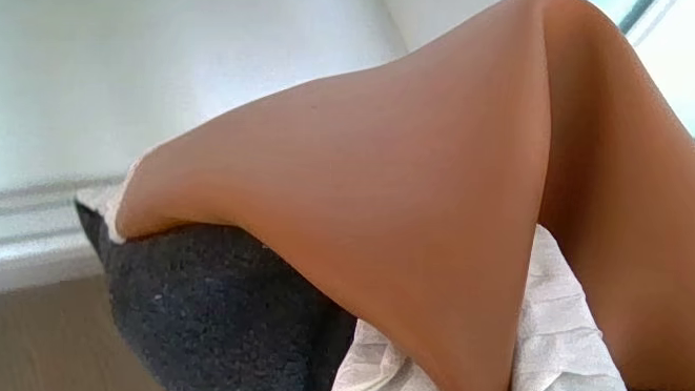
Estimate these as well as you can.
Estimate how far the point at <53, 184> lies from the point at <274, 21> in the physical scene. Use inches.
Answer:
15.4 inches
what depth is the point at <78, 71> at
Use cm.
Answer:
89.1 centimeters
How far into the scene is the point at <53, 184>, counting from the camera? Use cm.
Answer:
81.0 centimeters
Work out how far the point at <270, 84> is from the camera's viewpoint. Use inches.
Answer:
38.0 inches
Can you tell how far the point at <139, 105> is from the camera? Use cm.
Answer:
89.3 centimeters
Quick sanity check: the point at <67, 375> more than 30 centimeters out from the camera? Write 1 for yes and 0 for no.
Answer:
1
